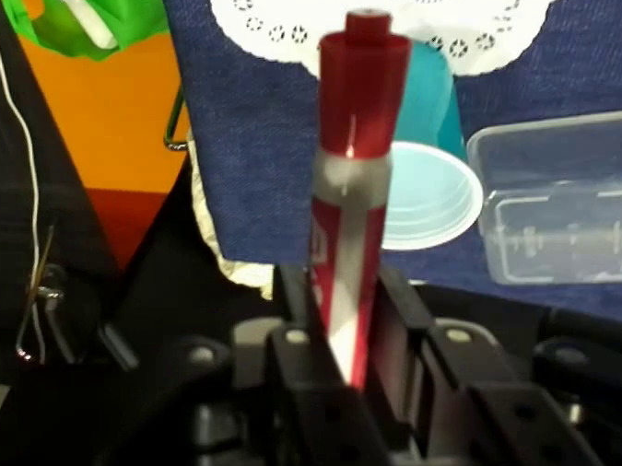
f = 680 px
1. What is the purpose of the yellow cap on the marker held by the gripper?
The cap is red, not yellow.
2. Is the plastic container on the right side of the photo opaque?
No, it is transparent.
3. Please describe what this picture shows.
A black robotic gripper holds a red and white marker above a dark blue cloth on which a teal cup, a clear plastic container and a white doily are placed.
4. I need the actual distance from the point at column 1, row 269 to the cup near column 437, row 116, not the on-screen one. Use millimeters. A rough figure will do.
2060 millimetres
